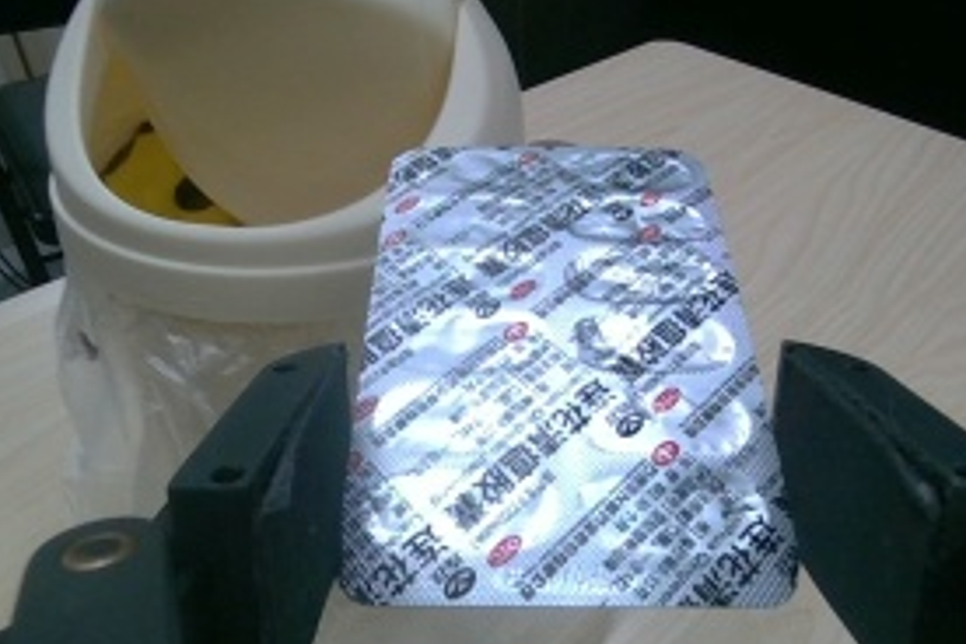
- Measure the width of the blister pack at pixel (561, 379) from the image.
- Width-wise, the blister pack at pixel (561, 379) comes in at 2.1 in.
- What's the depth to the blister pack at pixel (561, 379)?
- Seen from the camera, the blister pack at pixel (561, 379) lies at a depth of 4.0 in.
